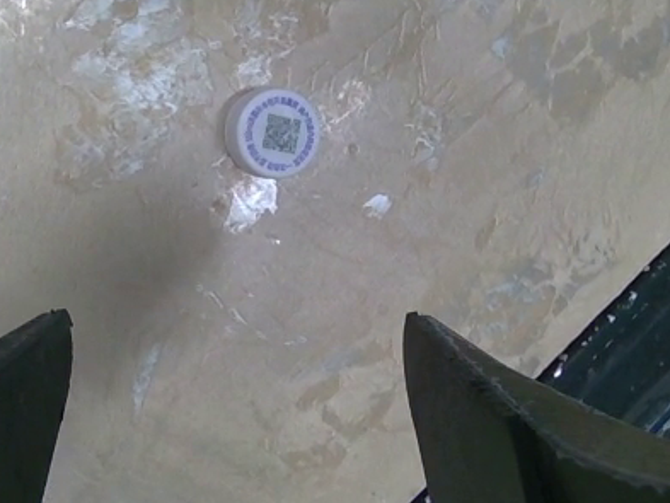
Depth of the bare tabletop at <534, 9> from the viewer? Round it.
0.26 metres.
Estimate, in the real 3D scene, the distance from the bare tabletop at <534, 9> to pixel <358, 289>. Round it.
0.13 metres.
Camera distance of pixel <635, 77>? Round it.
0.28 metres.
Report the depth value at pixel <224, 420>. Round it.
0.24 metres.
